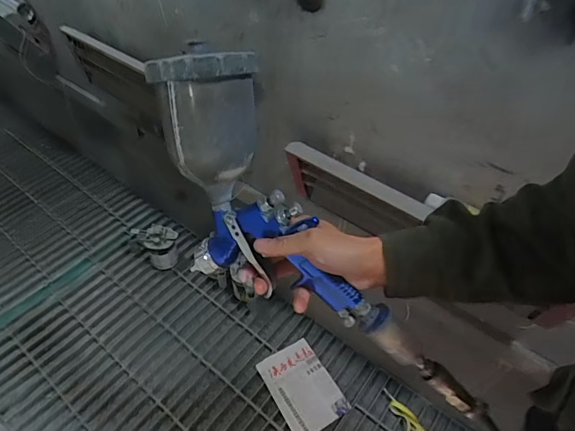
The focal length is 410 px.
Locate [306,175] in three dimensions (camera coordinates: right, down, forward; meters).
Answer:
(0.045, -0.096, 0.980)

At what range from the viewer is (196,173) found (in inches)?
15.35

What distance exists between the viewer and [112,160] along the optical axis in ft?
6.233

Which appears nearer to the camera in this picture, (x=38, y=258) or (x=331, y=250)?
(x=331, y=250)

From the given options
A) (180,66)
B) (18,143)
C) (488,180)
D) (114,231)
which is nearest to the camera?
(180,66)

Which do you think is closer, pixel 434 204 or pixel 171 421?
pixel 434 204

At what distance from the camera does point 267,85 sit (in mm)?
978

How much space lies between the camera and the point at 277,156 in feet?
3.442

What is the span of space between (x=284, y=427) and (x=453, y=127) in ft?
3.250

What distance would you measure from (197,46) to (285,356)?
3.925ft

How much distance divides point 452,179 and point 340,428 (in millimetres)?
858

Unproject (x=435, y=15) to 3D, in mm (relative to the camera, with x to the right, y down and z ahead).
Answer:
(238, -323, 673)

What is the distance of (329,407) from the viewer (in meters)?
1.287

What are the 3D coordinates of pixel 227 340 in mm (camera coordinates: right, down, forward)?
(-211, 437, 1421)

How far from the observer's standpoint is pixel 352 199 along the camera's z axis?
0.918 meters

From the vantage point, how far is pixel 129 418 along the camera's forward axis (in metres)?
1.243

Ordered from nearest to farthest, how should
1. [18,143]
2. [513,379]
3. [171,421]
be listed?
[513,379]
[171,421]
[18,143]

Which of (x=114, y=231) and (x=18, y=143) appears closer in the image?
(x=114, y=231)

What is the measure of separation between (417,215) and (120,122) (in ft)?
4.392

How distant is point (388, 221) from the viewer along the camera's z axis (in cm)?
87.7

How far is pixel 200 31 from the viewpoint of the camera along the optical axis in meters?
1.038

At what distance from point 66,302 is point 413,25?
1.449 m

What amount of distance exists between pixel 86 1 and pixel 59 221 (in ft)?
3.040
